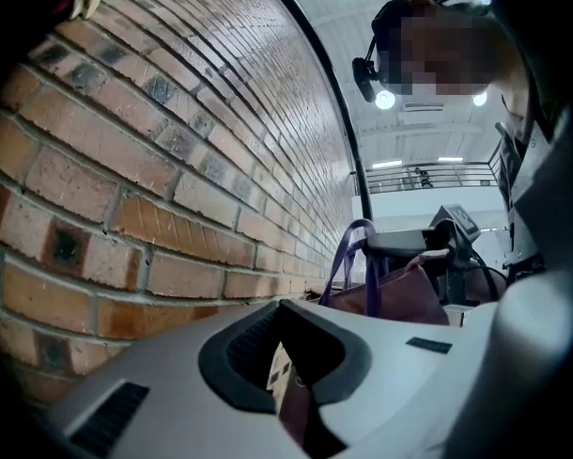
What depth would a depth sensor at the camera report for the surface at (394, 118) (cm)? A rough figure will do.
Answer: 346 centimeters
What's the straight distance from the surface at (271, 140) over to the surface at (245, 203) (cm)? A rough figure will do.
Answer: 23 centimeters
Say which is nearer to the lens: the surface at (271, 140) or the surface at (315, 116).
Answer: The surface at (271, 140)
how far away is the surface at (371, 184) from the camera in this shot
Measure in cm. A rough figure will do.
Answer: 382 centimeters
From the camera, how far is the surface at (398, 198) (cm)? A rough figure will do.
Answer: 318 centimeters
